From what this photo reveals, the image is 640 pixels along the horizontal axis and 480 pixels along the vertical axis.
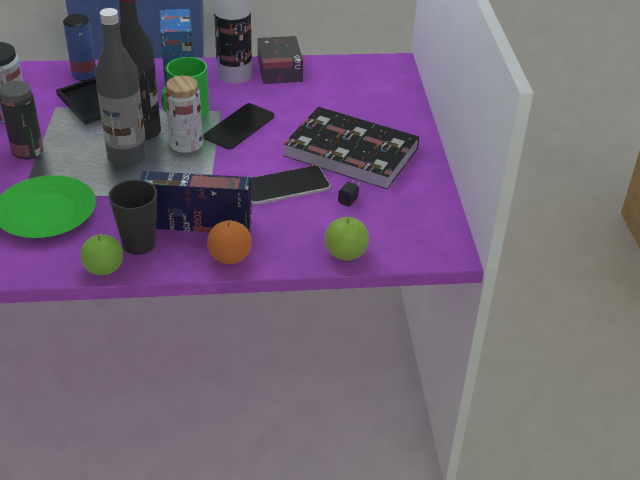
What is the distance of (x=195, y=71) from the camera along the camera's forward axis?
1939 mm

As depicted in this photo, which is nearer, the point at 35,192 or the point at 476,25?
the point at 476,25

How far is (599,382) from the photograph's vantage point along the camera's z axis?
7.304ft

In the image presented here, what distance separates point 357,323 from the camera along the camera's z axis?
7.712 feet

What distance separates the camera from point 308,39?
11.238 ft

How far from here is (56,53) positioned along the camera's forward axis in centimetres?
330.1

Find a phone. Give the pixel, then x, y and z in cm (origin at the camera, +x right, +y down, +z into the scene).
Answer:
(288, 185), at (-5.8, -10.1, 176.2)

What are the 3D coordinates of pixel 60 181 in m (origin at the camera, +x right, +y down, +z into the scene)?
(-0.475, -0.107, 1.742)

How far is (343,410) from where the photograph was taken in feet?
7.028

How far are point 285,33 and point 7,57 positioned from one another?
1.744m

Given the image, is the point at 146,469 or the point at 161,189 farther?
the point at 146,469

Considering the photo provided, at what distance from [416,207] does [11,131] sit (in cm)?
76.3

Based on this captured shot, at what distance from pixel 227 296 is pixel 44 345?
18.06 inches

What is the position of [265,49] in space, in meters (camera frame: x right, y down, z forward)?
(-0.118, -0.411, 2.051)

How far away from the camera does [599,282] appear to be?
248.8 cm

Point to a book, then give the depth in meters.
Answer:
(351, 147), 1.824 meters

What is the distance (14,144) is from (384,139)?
0.702 m

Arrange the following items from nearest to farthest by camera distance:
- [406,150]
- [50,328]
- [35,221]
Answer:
[35,221], [406,150], [50,328]

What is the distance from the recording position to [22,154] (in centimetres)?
179.8
